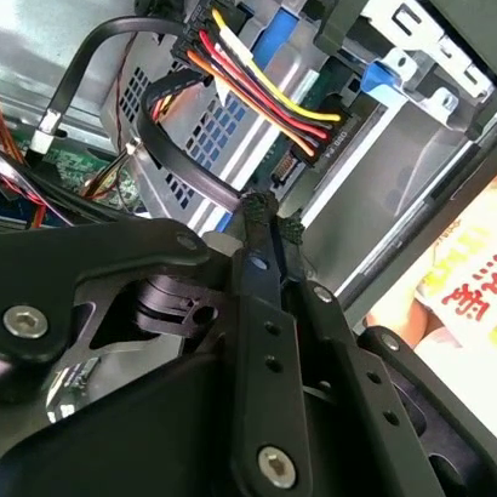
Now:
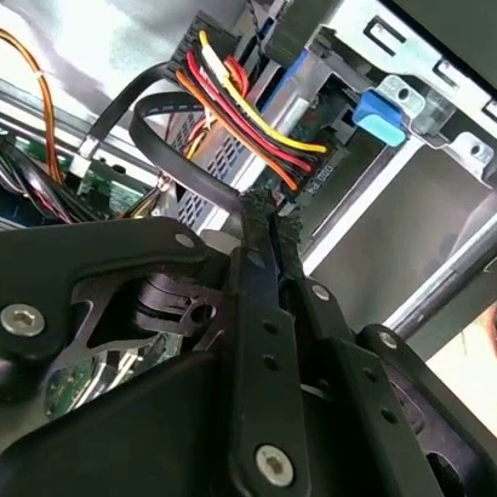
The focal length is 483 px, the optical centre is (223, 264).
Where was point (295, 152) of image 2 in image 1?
[313, 122]
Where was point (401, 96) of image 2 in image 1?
[400, 64]
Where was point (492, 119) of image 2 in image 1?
[469, 78]
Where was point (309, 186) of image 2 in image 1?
[327, 151]
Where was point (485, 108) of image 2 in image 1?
[466, 70]
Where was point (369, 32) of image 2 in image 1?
[395, 17]
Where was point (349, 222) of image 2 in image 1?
[345, 174]
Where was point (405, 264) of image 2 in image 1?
[368, 196]
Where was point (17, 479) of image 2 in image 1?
on the gripper
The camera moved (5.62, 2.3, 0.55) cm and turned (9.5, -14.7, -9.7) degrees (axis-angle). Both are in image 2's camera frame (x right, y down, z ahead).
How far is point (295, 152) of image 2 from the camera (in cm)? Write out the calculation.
In image 1: (313, 122)
Lens distortion: small
Without the rotation = (313, 122) rotated by (-9.5, 14.7, 9.7) degrees = (463, 226)
Shift in x = 463 - 295 = 168 px
Pixels from centre = 463 - 223 = 240 px
Depth = (focal length * move right - pixels from centre * move ahead) / shift = (483 * 5.62 - 240 * 0.55) / 168 = (2714.46 - 132) / 168 = 2582.46 / 168 = 15.4 cm
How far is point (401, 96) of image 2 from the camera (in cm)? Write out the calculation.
In image 1: (400, 64)
Lens distortion: small
Without the rotation = (400, 64) rotated by (-9.5, 14.7, 9.7) degrees = (574, 177)
Shift in x = 574 - 401 = 173 px
Pixels from centre = 574 - 223 = 351 px
Depth = (focal length * move right - pixels from centre * move ahead) / shift = (483 * 5.62 - 351 * 0.55) / 173 = (2714.46 - 193.05) / 173 = 2521.41 / 173 = 14.6 cm
